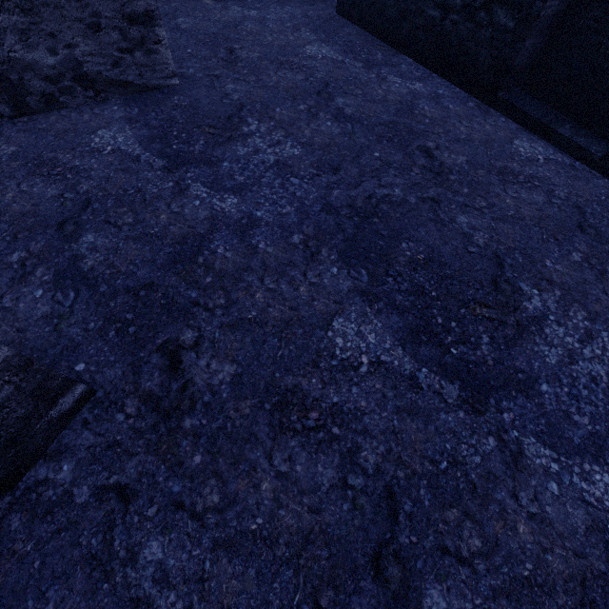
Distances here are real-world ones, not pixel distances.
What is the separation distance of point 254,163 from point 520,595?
3.71 metres

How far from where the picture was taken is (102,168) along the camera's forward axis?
2994 millimetres

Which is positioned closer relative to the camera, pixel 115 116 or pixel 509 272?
pixel 509 272

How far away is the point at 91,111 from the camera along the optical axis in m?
3.48

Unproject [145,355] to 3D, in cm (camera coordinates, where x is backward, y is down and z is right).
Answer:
(-206, 34, -108)

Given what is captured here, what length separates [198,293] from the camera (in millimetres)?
2322

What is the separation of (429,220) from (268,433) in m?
2.32

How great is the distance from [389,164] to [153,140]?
2.54 metres

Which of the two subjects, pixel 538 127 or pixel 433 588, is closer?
pixel 433 588

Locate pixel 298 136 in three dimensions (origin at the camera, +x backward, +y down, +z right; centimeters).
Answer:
(-343, -189, -7)

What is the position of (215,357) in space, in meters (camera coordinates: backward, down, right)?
(-2.07, 0.36, -0.61)

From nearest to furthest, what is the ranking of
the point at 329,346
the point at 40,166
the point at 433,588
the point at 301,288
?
the point at 433,588, the point at 329,346, the point at 301,288, the point at 40,166

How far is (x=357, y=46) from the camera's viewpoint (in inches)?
187

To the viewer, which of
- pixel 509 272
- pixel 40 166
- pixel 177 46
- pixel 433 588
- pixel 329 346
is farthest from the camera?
pixel 177 46

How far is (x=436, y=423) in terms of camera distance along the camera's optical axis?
1.92 metres

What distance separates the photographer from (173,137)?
3.31 meters

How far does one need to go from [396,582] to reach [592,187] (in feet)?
13.3

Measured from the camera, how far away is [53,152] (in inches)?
121

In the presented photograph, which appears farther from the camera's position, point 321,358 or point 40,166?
point 40,166

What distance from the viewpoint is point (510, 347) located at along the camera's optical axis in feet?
7.28

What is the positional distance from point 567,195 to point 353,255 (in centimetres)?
246

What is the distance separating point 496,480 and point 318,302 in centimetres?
156

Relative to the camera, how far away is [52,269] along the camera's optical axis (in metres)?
2.37
